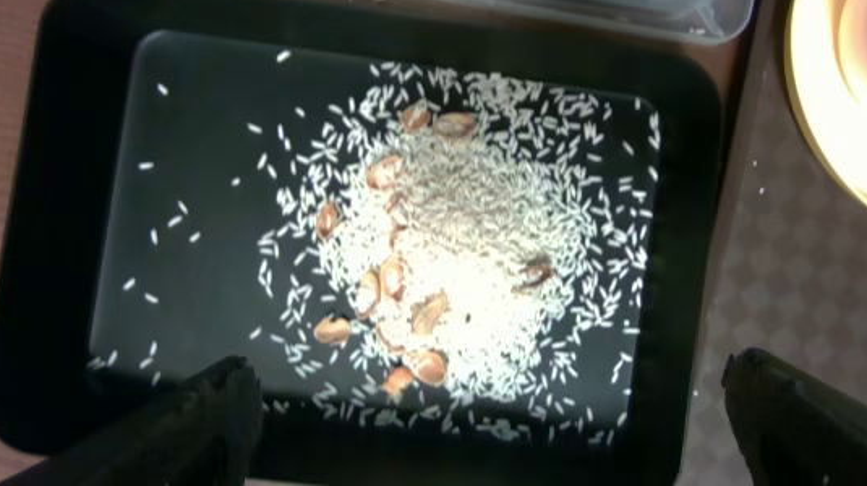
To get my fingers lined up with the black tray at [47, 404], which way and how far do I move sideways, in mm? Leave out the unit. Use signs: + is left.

180

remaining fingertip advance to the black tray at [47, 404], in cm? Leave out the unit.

8.3

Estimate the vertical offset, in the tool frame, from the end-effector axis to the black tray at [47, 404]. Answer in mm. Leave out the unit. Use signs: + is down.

99

